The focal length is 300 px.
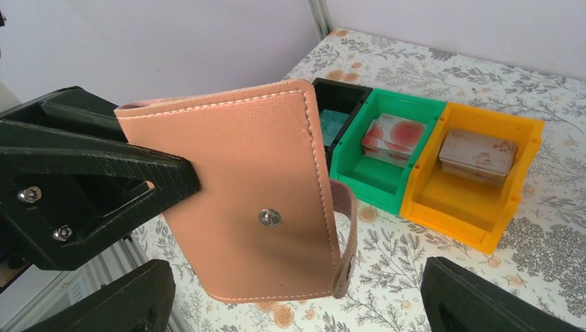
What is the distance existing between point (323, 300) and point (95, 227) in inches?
14.30

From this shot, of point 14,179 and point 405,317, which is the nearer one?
point 14,179

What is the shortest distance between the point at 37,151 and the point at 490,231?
42.8 centimetres

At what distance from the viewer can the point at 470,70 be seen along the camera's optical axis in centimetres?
55.6

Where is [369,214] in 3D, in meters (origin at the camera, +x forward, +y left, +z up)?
(0.474, -0.120, -0.072)

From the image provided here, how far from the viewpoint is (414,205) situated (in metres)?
0.408

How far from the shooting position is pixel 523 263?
1.208 feet

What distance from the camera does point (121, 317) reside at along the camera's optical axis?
0.070 m

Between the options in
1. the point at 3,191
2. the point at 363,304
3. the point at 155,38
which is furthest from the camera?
the point at 155,38

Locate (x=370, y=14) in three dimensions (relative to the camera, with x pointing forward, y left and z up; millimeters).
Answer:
(681, -177, 355)

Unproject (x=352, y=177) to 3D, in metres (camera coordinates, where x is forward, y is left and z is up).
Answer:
(0.514, -0.101, -0.015)

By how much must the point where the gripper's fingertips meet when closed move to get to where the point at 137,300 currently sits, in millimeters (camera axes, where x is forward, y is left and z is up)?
(-18, 43, -1)

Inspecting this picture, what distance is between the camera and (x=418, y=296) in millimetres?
388

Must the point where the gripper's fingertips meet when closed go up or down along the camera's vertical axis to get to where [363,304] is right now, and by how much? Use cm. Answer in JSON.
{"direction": "down", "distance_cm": 15.3}

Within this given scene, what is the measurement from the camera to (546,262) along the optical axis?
36.1 centimetres

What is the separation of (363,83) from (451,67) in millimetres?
170

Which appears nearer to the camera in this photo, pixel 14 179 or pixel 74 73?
pixel 14 179

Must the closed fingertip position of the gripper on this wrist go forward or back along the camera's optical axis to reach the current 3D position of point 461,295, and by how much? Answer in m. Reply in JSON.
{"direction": "back", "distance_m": 0.021}

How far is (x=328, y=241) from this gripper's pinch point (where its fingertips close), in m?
0.030

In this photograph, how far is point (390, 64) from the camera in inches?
25.13

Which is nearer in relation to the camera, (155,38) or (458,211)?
(458,211)

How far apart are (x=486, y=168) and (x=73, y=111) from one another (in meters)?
0.461

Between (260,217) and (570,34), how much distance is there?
0.580m

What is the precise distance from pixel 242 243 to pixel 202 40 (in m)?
0.583

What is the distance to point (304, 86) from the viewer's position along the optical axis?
0.093 meters

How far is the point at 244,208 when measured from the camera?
0.394 ft

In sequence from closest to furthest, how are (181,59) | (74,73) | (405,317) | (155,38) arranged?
(405,317) < (74,73) < (155,38) < (181,59)
